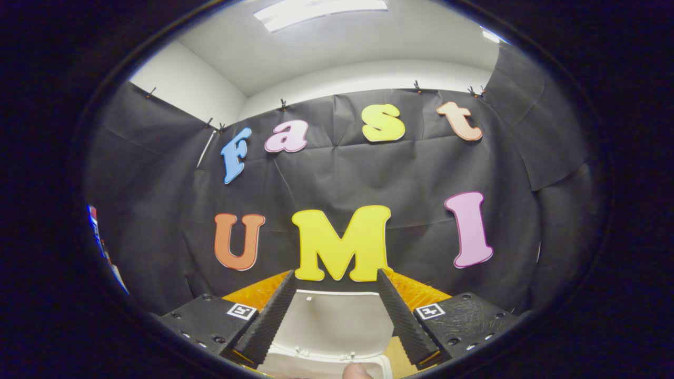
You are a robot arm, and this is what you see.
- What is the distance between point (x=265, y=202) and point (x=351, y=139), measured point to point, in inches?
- about 18.8 inches
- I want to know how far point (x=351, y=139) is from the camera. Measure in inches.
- about 26.8 inches
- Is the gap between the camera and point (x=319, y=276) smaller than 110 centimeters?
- yes
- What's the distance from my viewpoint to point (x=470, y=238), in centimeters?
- about 42.0 centimeters
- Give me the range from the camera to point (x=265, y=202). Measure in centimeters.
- about 67.3 centimeters
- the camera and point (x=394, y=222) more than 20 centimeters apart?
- yes
